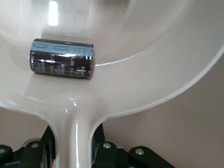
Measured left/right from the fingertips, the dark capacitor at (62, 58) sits 1.1 cm left.
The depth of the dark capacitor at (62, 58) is 16.0 cm.
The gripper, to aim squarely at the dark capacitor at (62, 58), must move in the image up.
